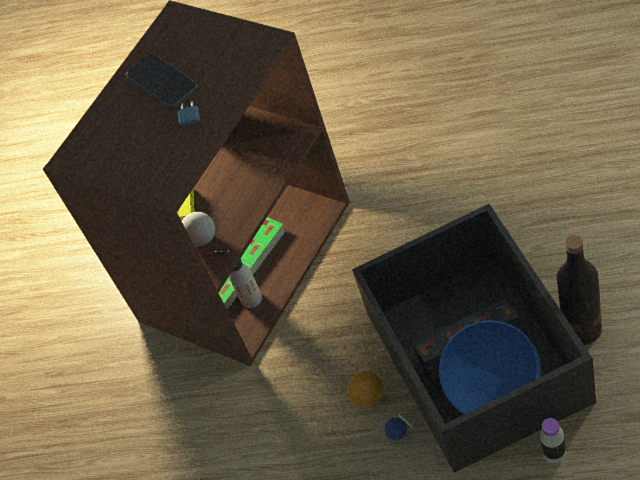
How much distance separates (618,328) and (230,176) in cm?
81.8

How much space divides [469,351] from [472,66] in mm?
798

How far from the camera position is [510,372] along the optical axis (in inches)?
96.20

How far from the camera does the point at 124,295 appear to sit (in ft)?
8.741

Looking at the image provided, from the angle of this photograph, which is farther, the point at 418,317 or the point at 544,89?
the point at 544,89

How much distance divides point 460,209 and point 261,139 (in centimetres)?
46.1

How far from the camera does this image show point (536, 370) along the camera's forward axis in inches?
94.71

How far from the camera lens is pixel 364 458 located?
2.462m

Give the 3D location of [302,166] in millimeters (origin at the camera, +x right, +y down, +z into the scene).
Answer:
(-38, -158, 2766)

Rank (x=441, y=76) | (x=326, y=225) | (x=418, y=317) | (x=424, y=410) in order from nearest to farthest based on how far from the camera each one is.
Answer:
(x=424, y=410)
(x=418, y=317)
(x=326, y=225)
(x=441, y=76)

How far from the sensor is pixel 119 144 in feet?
7.624

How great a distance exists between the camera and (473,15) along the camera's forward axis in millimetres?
3060

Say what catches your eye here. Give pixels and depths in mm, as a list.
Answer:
- charger [188,115]: 2309 mm

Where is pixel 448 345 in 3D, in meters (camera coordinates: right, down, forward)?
(0.242, 0.199, 2.430)

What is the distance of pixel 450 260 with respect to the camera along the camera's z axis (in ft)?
8.526

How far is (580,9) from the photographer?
2.998 metres

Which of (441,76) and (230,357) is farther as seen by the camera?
(441,76)

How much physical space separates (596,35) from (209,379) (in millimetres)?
1181
